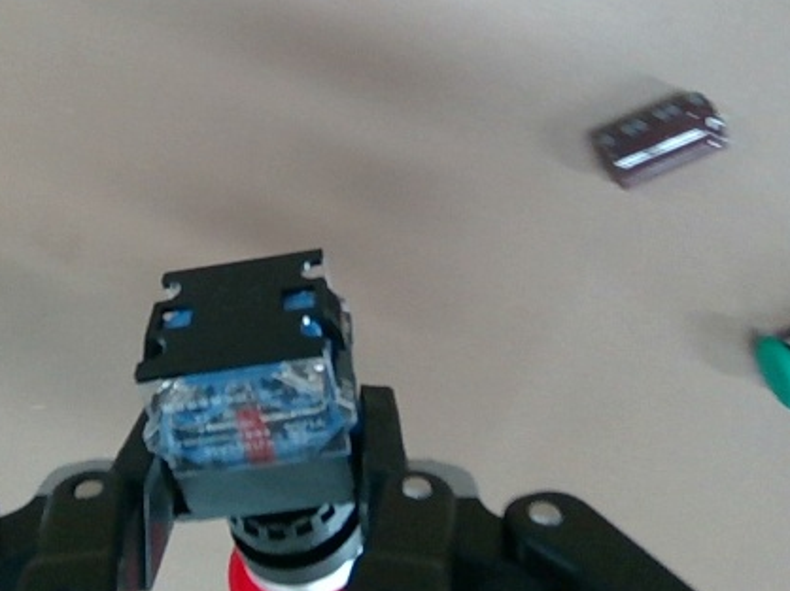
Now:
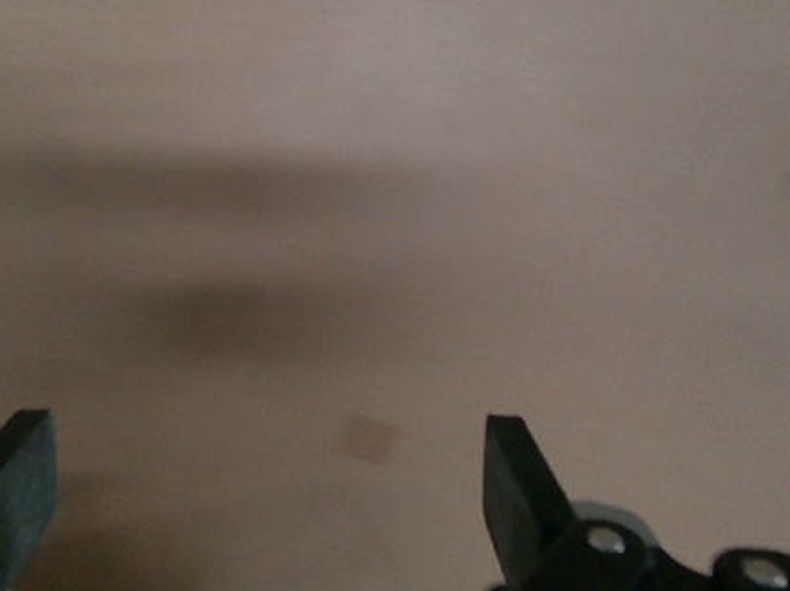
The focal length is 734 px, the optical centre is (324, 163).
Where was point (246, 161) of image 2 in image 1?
out of view
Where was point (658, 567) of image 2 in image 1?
on the gripper
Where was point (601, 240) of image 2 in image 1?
[335, 124]
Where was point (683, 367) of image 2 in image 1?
[379, 273]
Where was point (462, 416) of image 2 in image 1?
[153, 247]
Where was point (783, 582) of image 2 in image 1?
on the gripper
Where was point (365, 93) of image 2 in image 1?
out of view
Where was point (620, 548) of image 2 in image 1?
on the gripper
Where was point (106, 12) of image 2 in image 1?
out of view
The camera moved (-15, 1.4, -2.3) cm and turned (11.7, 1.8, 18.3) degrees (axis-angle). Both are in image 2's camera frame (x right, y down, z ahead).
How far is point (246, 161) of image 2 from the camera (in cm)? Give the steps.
Same point in image 1: out of view, so can't triangulate
Depth by eye: about 39.2 cm
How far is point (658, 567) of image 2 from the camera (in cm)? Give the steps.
Same point in image 1: it moves with the camera, so can't triangulate
Depth by eye: about 10.2 cm
